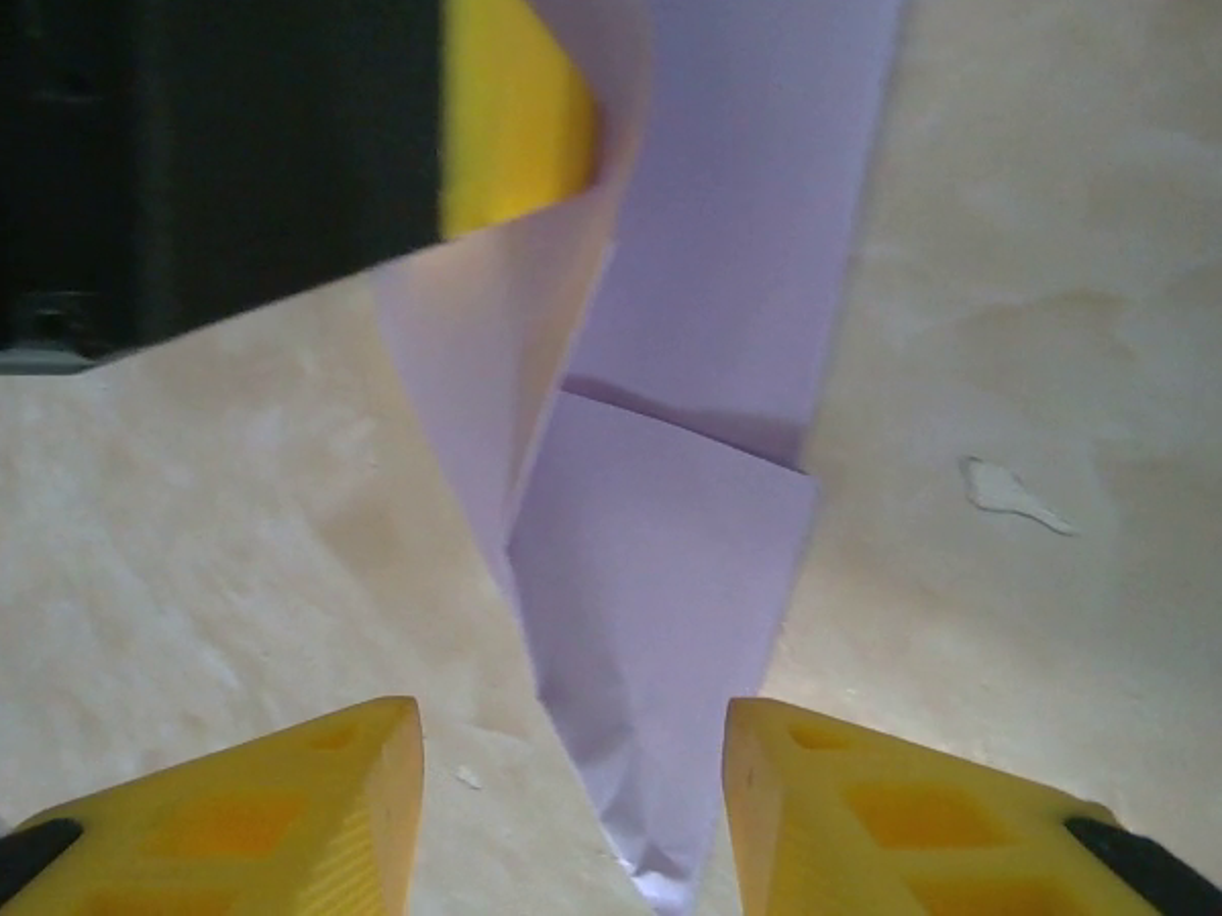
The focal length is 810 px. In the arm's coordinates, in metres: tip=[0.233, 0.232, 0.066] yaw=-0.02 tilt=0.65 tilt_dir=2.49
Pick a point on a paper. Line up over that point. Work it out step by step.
Paper: at (617, 411)
Spot straight below the gripper: (739, 610)
Offset right in the image ≈ -0.024 m
Offset up in the image ≈ 0.035 m
Image right, in the arm's axes = (cos(yaw), sin(yaw)) = (cos(-0.02), sin(-0.02)) = (1.000, -0.020)
Image up, in the arm's axes = (-sin(yaw), cos(yaw)) = (0.020, 1.000)
Move = offset right × image right + offset up × image up = -0.024 × (1.000, -0.020) + 0.035 × (0.020, 1.000) = (-0.023, 0.035) m
Target = tip + move = (0.233, 0.232) + (-0.023, 0.035) = (0.210, 0.267) m
Length of the move = √((-0.023)² + 0.035²) = 0.042 m
Lined up before the move (within 0.02 m)? 0.042 ≥ 0.02, so no
